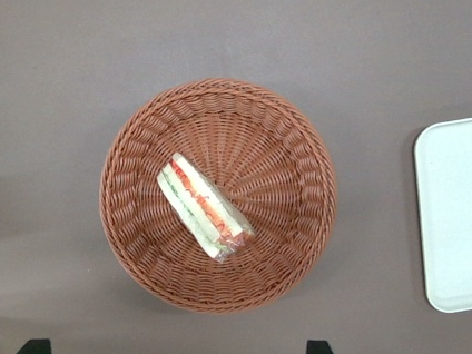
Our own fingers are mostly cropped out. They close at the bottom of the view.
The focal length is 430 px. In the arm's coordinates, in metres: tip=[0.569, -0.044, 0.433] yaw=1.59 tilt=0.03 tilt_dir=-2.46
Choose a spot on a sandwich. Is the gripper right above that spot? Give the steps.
Sandwich: pixel (204, 207)
Going straight down, the gripper lands at: (208, 214)
Gap right in the image ≈ -0.005 m
Gap up in the image ≈ 0.007 m
Image right, in the arm's axes = (cos(yaw), sin(yaw)) = (cos(1.59), sin(1.59)) = (-0.019, 1.000)
Image up, in the arm's axes = (-sin(yaw), cos(yaw)) = (-1.000, -0.019)
Move = gap right × image right + gap up × image up = -0.005 × (-0.019, 1.000) + 0.007 × (-1.000, -0.019) = (-0.007, -0.005) m
Target = tip + move = (0.569, -0.044) + (-0.007, -0.005) = (0.562, -0.049) m
Distance to move = √((-0.007)² + (-0.005)²) = 0.009 m
Lined up (within 0.02 m)? 0.009 < 0.02, so yes
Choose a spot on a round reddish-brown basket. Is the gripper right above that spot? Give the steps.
Round reddish-brown basket: pixel (278, 158)
Going straight down, the gripper lands at: (208, 214)
Gap right in the image ≈ 0.090 m
Gap up in the image ≈ 0.059 m
Image right, in the arm's axes = (cos(yaw), sin(yaw)) = (cos(1.59), sin(1.59)) = (-0.019, 1.000)
Image up, in the arm's axes = (-sin(yaw), cos(yaw)) = (-1.000, -0.019)
Move = gap right × image right + gap up × image up = 0.090 × (-0.019, 1.000) + 0.059 × (-1.000, -0.019) = (-0.061, 0.089) m
Target = tip + move = (0.569, -0.044) + (-0.061, 0.089) = (0.508, 0.045) m
Distance to move = √((-0.061)² + 0.089²) = 0.108 m
Lined up (within 0.02 m)? 0.108 ≥ 0.02, so no
